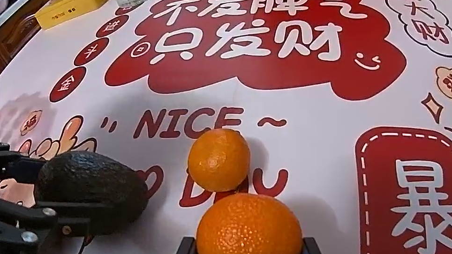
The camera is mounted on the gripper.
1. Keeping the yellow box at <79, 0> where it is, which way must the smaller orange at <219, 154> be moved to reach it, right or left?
left
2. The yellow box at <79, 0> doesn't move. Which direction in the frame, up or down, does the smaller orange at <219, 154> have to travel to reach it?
up
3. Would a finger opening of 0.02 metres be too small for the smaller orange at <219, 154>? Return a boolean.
true
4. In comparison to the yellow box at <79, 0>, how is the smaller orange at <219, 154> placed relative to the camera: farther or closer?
closer
